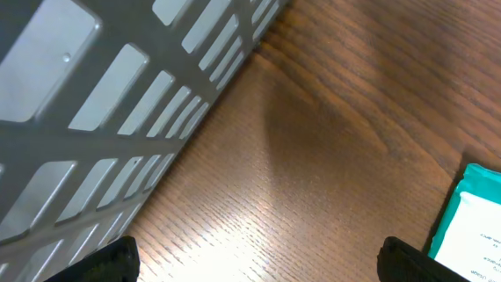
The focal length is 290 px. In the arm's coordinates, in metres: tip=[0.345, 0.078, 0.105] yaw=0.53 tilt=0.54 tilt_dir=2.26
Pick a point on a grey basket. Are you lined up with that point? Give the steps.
Grey basket: pixel (53, 102)
Going straight down, the gripper lands at: (270, 210)
Offset right in the image ≈ -0.056 m
Offset up in the image ≈ 0.045 m
Image right, in the arm's axes = (cos(yaw), sin(yaw)) = (cos(0.53), sin(0.53)) = (0.863, 0.506)
Image up, in the arm's axes = (-sin(yaw), cos(yaw)) = (-0.506, 0.863)
Move = offset right * image right + offset up * image up = -0.056 * (0.863, 0.506) + 0.045 * (-0.506, 0.863) = (-0.071, 0.010) m
New position = tip + move = (0.345, 0.078) + (-0.071, 0.010) = (0.274, 0.088) m
Length of the move = sqrt((-0.071)^2 + 0.010^2) = 0.072 m
Lined up (within 0.02 m)? 0.072 >= 0.02, so no
